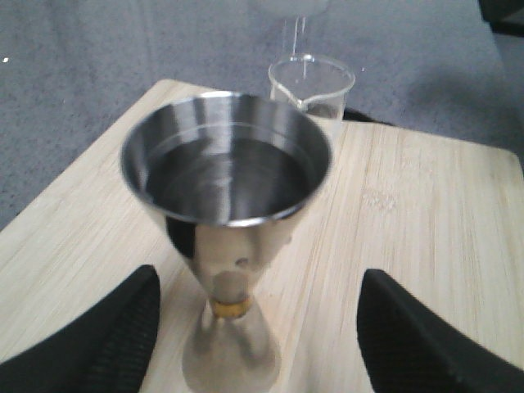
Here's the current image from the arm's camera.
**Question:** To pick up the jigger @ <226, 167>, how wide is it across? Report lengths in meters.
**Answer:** The jigger @ <226, 167>: about 0.048 m.

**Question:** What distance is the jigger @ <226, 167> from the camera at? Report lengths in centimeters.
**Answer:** 12.1 cm from the camera.

